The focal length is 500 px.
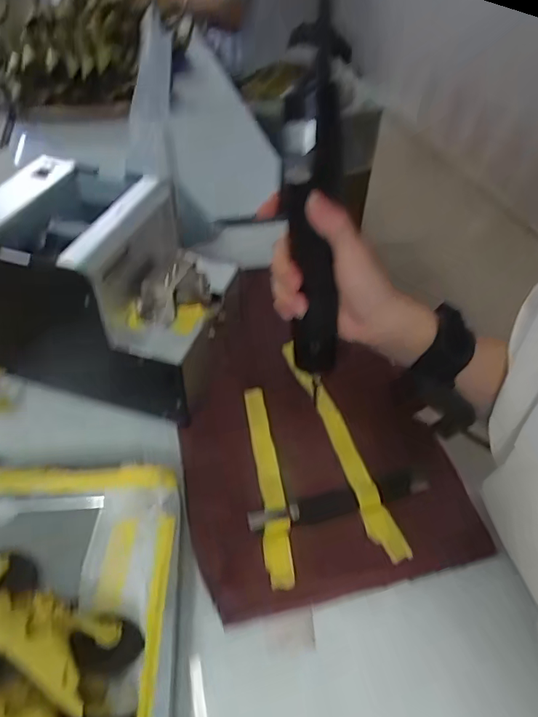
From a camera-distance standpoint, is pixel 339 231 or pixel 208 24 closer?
pixel 339 231

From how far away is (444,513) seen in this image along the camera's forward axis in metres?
0.36

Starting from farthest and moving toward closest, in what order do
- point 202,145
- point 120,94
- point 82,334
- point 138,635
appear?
point 202,145 > point 120,94 > point 82,334 > point 138,635

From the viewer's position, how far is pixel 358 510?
0.35 m

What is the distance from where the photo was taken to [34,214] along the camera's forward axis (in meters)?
0.36

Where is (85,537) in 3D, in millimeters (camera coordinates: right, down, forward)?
(-128, 125, 345)

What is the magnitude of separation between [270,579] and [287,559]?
0.054 ft

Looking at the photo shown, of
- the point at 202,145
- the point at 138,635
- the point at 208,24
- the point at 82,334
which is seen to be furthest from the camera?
the point at 208,24

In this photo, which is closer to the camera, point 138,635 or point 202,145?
point 138,635

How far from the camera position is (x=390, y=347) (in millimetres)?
382

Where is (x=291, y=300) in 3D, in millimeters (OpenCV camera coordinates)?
(17, -42, 361)

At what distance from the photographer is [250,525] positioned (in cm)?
33.6

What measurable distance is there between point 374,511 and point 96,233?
273 millimetres

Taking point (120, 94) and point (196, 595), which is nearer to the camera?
point (196, 595)

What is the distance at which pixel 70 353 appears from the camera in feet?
1.30

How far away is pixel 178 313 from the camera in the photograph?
1.231 ft

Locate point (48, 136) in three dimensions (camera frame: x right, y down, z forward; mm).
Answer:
(-371, -374, 835)

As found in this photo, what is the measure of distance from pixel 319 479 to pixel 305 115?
0.823 ft

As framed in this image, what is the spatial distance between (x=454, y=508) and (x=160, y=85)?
0.57 meters

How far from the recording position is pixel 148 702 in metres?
0.27

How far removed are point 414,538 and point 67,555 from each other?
23.8cm

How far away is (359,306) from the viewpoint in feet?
1.19

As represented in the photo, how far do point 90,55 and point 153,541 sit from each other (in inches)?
34.19
